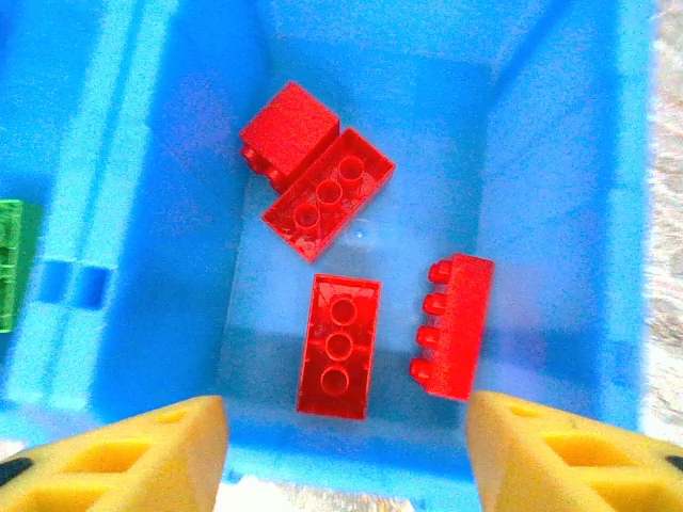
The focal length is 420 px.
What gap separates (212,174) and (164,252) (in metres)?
0.047

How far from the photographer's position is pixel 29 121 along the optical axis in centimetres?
23.1

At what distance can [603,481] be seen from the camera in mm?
58

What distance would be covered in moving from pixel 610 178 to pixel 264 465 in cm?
15.1

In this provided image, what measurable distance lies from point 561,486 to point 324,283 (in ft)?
0.490

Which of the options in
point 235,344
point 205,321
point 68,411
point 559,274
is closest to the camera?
point 68,411

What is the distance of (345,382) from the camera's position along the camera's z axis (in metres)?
0.191

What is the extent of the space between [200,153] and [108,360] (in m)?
0.081

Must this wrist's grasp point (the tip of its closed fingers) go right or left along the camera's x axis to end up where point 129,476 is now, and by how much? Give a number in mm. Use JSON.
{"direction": "left", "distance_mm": 32}

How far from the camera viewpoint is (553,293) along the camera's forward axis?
0.463ft

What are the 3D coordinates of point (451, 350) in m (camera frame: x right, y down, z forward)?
(0.048, 0.041, 0.182)

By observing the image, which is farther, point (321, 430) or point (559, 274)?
point (321, 430)

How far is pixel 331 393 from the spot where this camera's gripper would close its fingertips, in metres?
0.099

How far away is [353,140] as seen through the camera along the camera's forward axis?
0.207m

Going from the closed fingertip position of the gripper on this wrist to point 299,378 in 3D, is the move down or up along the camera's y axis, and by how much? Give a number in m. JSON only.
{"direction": "down", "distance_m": 0.026}

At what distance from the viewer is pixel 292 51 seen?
0.768 feet

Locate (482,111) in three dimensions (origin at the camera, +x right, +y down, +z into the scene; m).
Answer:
(0.079, -0.082, 0.234)

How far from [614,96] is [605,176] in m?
0.025

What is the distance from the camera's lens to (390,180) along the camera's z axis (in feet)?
0.745

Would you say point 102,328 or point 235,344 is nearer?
point 102,328

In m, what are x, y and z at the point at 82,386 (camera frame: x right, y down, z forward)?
(-0.066, 0.033, 0.105)

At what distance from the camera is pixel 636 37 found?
124mm

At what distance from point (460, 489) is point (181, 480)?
121mm

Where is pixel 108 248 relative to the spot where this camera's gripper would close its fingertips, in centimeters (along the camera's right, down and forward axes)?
(-6.4, -3.8, 1.7)

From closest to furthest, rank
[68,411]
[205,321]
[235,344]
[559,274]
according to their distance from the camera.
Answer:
[68,411] → [559,274] → [205,321] → [235,344]

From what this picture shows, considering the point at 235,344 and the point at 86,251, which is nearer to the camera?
the point at 86,251

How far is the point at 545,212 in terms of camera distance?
0.156 meters
